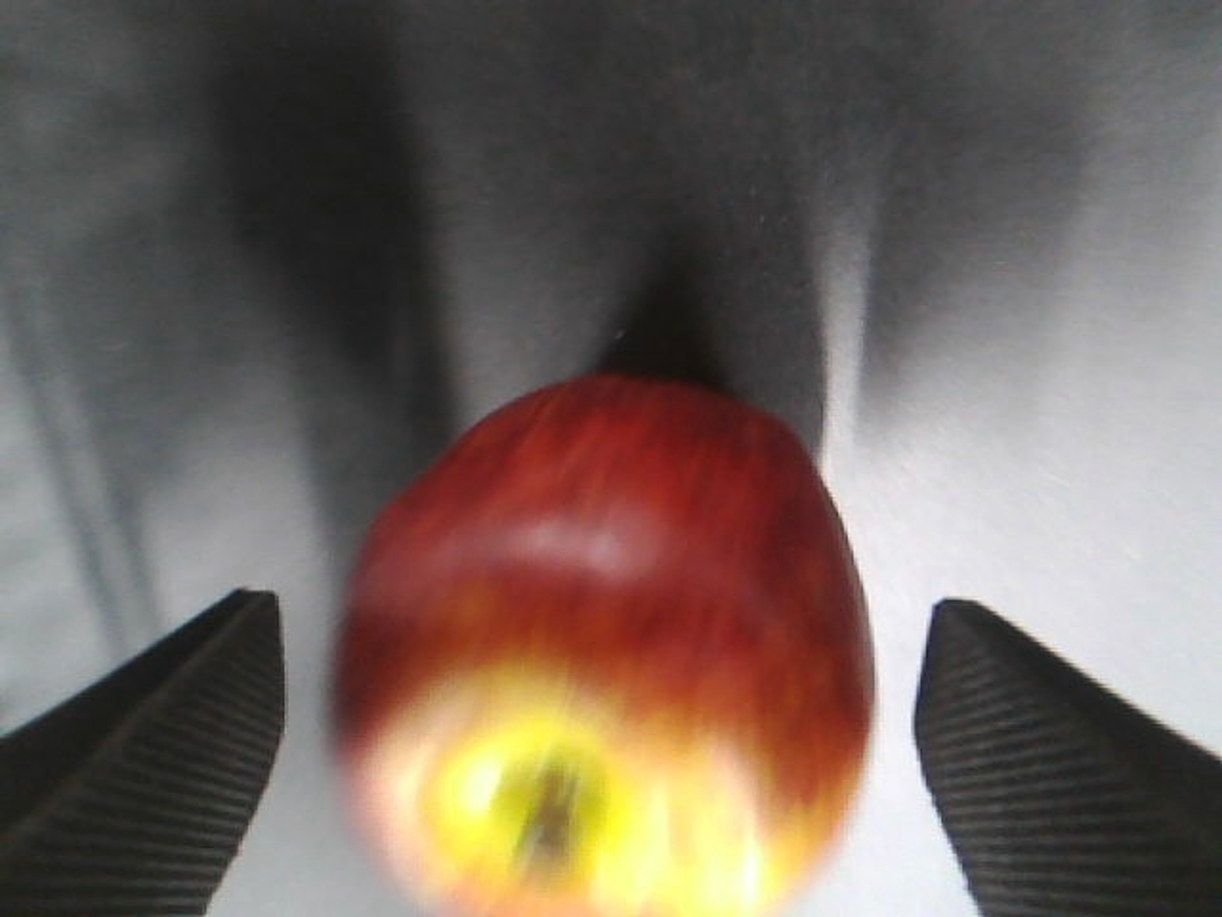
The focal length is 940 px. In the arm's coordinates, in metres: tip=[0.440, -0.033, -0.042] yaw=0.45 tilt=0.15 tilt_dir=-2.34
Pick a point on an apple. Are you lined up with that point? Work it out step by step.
Apple: at (608, 652)
Where the gripper would land: (623, 655)
Error right in the image ≈ 0.001 m
Error up in the image ≈ 0.014 m
Image right, in the arm's axes = (cos(yaw), sin(yaw)) = (cos(0.45), sin(0.45)) = (0.900, 0.435)
Image up, in the arm's axes = (-sin(yaw), cos(yaw)) = (-0.435, 0.900)
Move = error right * image right + error up * image up = 0.001 * (0.900, 0.435) + 0.014 * (-0.435, 0.900) = (-0.005, 0.013) m
Goal = tip + move = (0.440, -0.033) + (-0.005, 0.013) = (0.435, -0.020) m
Distance to move = sqrt((-0.005)^2 + 0.013^2) = 0.014 m
Lined up (within 0.02 m)? 0.014 < 0.02, so yes
